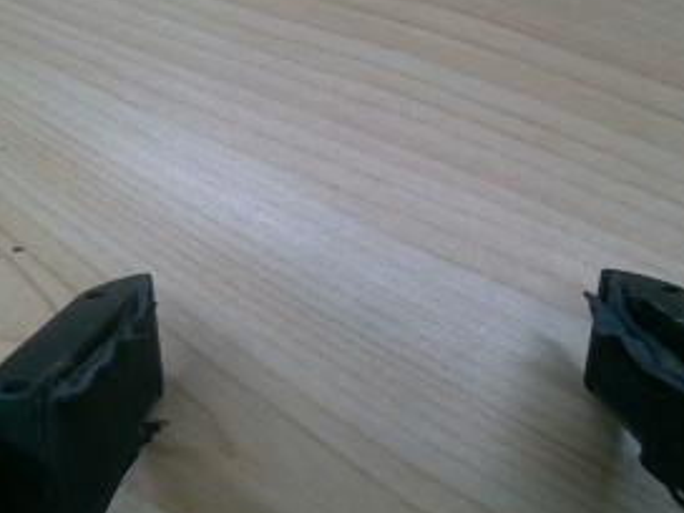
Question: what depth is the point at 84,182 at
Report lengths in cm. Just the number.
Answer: 12.3

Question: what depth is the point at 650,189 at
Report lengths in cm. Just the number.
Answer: 12.7

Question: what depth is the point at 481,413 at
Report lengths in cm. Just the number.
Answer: 10.1

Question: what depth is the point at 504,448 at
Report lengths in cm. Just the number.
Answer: 9.8

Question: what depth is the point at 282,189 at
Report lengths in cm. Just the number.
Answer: 12.4

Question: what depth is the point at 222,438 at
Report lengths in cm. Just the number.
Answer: 9.7

